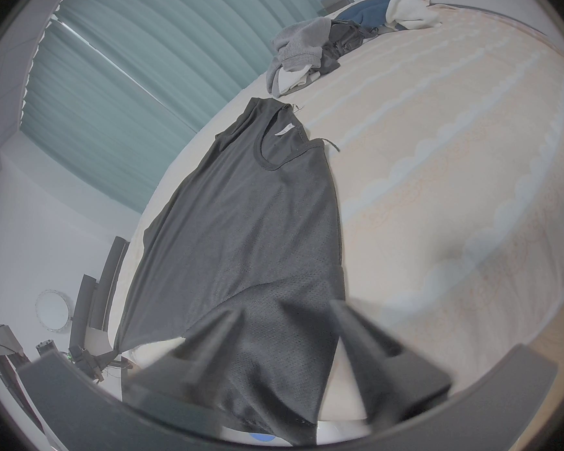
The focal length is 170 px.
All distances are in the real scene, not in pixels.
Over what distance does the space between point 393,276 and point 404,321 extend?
0.026 metres

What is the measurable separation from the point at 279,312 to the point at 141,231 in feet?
2.919

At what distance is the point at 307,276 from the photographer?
118 mm

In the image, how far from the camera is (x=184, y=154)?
3.143ft

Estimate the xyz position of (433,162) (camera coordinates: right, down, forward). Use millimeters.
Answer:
(112, -46, 92)

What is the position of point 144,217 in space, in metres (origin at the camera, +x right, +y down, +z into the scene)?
(-0.839, -0.044, 0.846)

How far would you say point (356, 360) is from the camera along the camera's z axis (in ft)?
0.219

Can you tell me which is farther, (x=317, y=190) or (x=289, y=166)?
(x=289, y=166)

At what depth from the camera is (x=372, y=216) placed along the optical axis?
0.355 feet

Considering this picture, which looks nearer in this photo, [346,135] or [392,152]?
[392,152]

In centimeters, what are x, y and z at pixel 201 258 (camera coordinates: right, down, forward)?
(-11.0, 4.6, 21.4)

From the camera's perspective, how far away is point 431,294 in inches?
2.69

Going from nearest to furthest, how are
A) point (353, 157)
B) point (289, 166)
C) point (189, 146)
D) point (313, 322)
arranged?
point (313, 322), point (353, 157), point (289, 166), point (189, 146)

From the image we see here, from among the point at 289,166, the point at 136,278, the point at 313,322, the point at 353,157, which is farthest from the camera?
the point at 136,278

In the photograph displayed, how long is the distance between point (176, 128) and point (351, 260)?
1895 millimetres

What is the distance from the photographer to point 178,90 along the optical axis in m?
1.056

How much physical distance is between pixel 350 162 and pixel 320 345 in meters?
0.149

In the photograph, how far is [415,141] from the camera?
0.350 feet

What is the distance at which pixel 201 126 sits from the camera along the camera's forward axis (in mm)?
1378

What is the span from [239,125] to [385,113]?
0.320m

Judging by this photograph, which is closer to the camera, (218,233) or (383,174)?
(383,174)

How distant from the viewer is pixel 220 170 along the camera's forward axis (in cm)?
30.9

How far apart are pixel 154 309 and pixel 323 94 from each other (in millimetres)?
485
